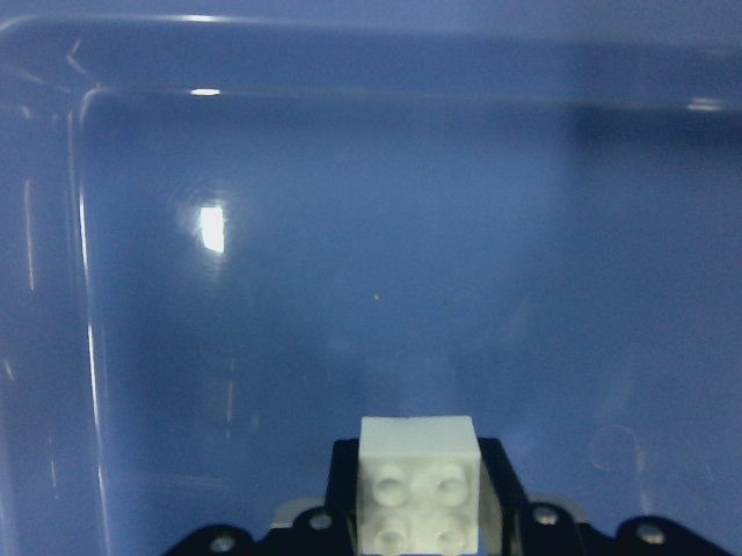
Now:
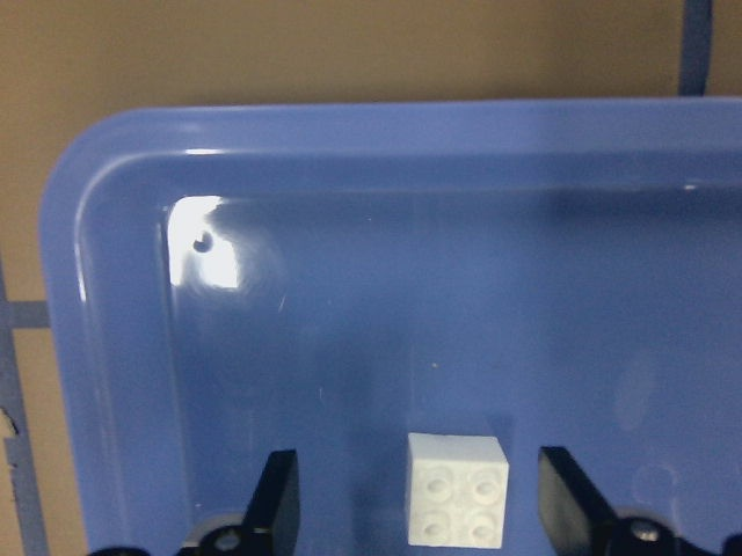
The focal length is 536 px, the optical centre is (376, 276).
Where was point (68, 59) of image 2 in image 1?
out of view
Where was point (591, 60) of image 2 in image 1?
out of view
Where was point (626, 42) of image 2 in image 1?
out of view
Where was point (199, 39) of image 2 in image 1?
out of view
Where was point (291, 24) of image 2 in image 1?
out of view
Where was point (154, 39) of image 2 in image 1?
out of view
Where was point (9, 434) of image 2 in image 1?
out of view
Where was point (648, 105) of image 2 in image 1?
out of view
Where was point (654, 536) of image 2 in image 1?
on the gripper
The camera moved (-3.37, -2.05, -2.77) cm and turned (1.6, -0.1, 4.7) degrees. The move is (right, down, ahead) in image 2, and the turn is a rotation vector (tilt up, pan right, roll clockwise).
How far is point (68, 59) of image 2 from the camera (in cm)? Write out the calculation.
In image 1: out of view, so can't triangulate
Estimated depth ~ 17.4 cm
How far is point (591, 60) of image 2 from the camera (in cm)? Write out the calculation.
In image 1: out of view, so can't triangulate
Estimated depth ~ 17.5 cm
